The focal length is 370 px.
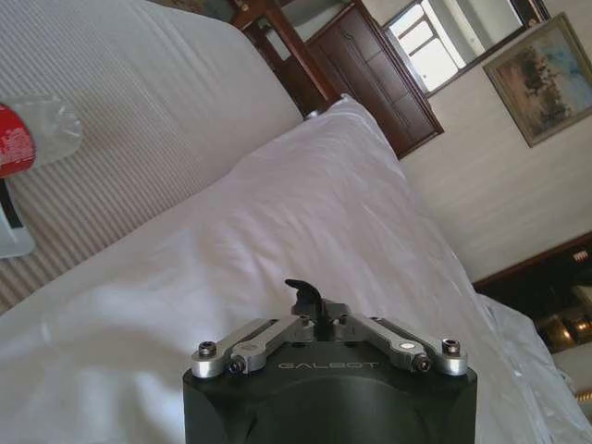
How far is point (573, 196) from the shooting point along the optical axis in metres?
3.117

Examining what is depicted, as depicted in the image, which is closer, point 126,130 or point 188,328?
point 188,328

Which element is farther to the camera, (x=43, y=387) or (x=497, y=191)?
(x=497, y=191)

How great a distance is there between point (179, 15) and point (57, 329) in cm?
92.4

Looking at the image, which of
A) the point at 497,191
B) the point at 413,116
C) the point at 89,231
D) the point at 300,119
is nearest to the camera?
the point at 89,231

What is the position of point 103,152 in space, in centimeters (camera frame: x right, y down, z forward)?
(-25.3, -9.9, 46.8)

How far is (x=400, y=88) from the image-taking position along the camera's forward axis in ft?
8.798

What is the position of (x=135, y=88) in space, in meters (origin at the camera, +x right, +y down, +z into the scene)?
(-0.269, -0.231, 0.596)

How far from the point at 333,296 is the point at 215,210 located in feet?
0.518

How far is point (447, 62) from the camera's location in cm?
291.6

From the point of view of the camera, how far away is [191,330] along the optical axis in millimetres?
236

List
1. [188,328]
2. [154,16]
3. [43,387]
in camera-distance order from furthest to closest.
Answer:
[154,16] > [188,328] > [43,387]

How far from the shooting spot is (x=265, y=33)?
9.878 ft

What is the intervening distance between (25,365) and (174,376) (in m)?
0.073

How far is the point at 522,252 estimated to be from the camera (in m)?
3.396

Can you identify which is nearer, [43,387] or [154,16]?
[43,387]

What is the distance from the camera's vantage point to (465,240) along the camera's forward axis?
136.75 inches

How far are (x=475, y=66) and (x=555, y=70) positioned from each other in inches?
22.96

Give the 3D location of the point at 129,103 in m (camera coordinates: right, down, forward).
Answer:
(-0.264, -0.196, 0.565)

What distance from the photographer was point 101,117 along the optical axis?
498 mm

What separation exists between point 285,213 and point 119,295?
0.210 meters

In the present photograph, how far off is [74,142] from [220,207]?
0.164 meters

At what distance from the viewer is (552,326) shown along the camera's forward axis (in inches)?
90.10
